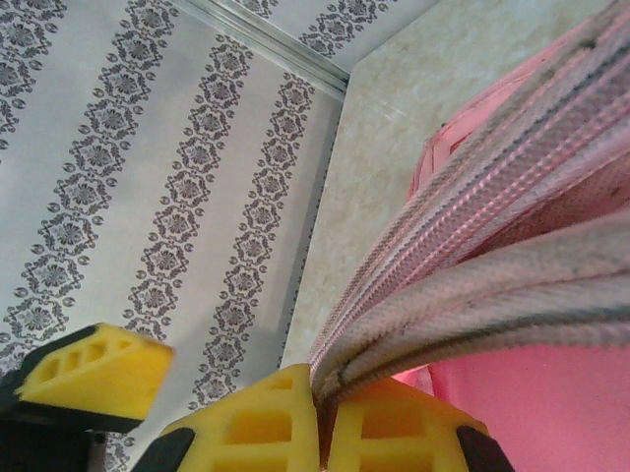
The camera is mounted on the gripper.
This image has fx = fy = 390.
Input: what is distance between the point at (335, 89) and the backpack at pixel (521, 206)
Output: about 753 mm
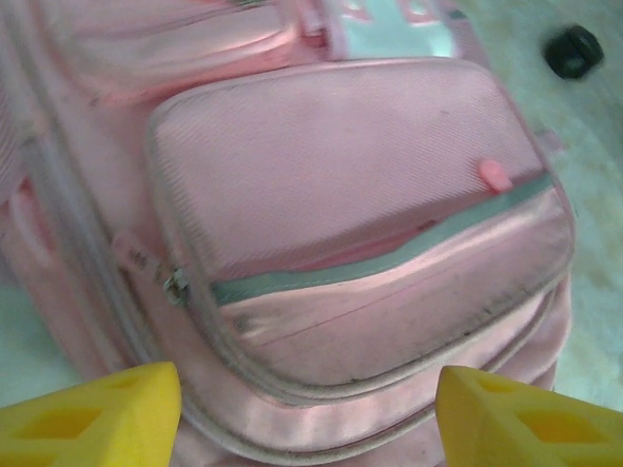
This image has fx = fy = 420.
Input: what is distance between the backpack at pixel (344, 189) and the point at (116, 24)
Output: about 130 mm
